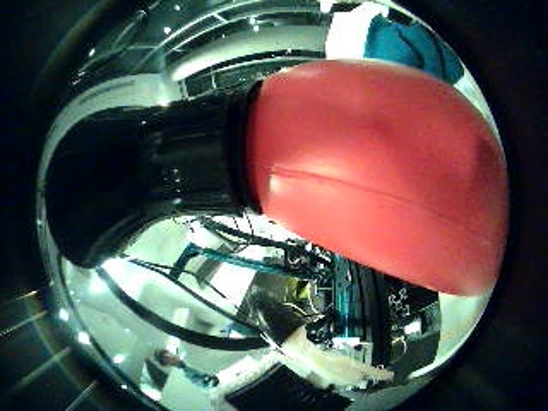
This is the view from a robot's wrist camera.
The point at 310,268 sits 580mm from the camera.
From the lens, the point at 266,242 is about 422mm away.
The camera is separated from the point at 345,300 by 240mm.
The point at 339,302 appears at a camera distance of 263mm.
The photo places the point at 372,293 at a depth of 169mm.
